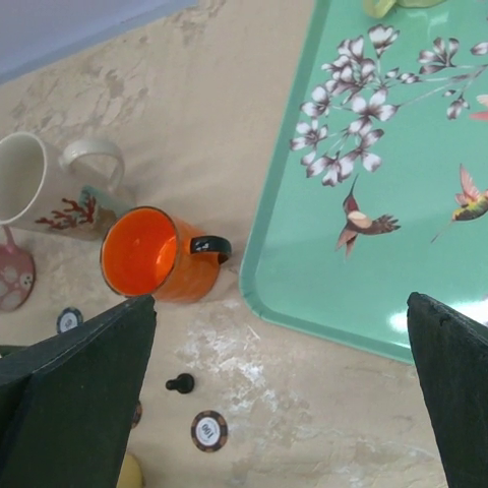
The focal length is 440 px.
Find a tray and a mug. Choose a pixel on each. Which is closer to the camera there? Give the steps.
Tray: pixel (469, 101), depth ~ 40.6 cm
Mug: pixel (161, 258), depth ~ 49.1 cm
Comparison: 40.6 < 49.1
Answer: tray
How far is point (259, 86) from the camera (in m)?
0.499
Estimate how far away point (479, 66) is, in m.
0.409
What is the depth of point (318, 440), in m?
0.399
